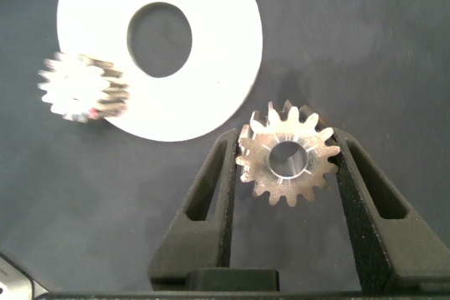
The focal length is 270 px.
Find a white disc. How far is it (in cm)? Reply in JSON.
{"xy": [183, 103], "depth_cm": 19.1}
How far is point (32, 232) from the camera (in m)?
0.23
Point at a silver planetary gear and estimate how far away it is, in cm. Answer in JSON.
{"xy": [287, 177], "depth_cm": 11.0}
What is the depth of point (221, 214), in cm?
7.7
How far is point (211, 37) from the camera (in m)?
0.18
